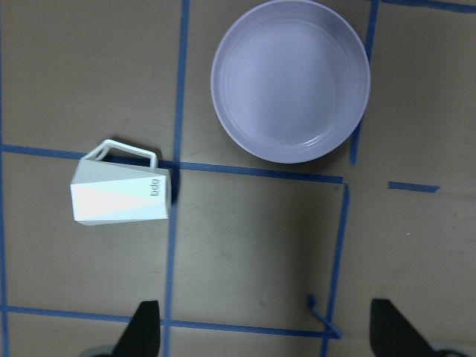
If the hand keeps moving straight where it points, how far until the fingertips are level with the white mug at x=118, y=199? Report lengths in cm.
25.1 centimeters
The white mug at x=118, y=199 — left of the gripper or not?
yes
